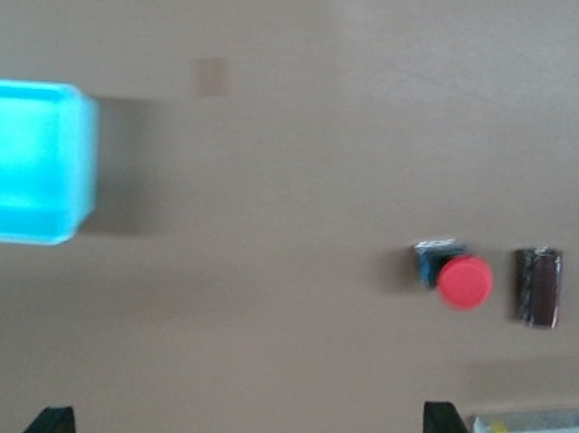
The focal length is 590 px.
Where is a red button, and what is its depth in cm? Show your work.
Position in the image: (464, 280)
Edge pixels: (464, 256), (464, 309)
Span in pixels = 309 − 256 = 53 px
Real span ≈ 3.9 cm
Depth = focal length × real span / span in pixels = 590 × 3.9 / 53 = 43.4 cm
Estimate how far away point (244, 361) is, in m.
0.494
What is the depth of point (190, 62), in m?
0.461
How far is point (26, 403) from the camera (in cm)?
49.0
